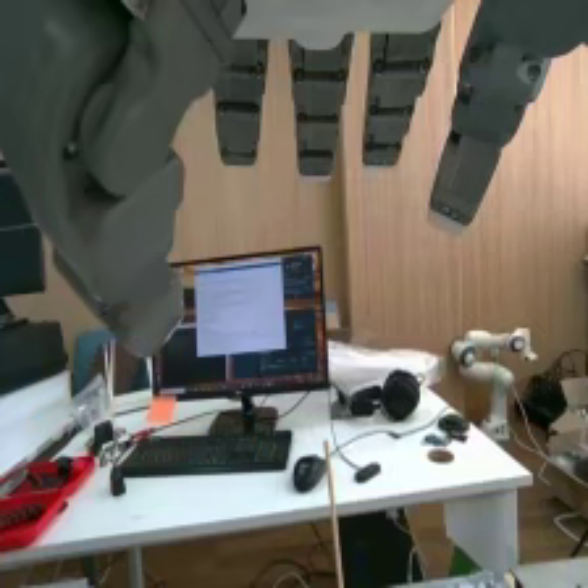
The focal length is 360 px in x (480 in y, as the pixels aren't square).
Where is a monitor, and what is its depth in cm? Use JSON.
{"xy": [253, 326], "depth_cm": 106.7}
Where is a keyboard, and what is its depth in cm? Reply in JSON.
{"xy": [232, 455], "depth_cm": 89.4}
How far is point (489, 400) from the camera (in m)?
2.718
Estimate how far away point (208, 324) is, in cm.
108.1
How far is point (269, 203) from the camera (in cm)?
271.0
